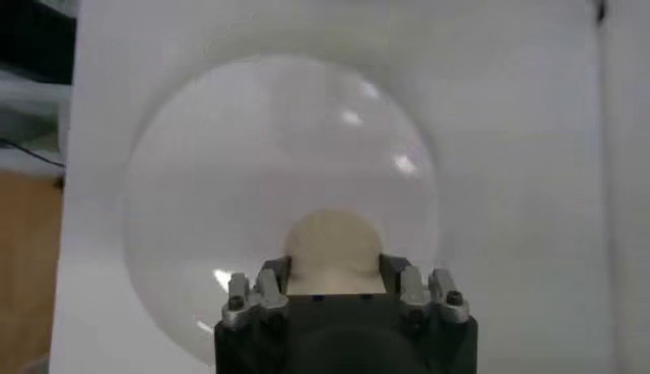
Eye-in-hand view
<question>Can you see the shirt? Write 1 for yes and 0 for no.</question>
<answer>0</answer>
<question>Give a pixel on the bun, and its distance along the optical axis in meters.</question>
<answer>column 332, row 246, 0.231 meters</answer>
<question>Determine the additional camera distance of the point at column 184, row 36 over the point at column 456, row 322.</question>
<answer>0.206 meters</answer>
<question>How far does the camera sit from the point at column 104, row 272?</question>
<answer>0.332 meters</answer>
